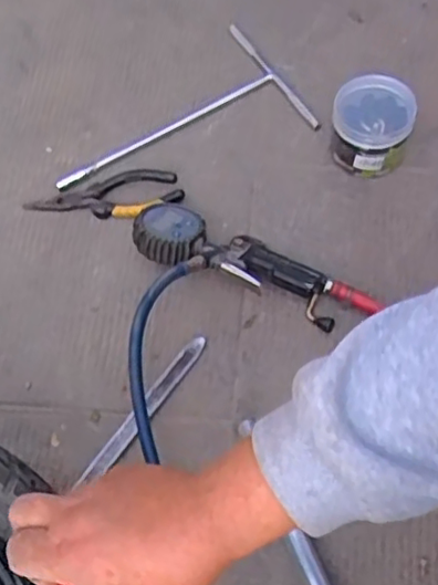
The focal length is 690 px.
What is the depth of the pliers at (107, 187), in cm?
74.7
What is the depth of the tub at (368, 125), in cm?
73.3
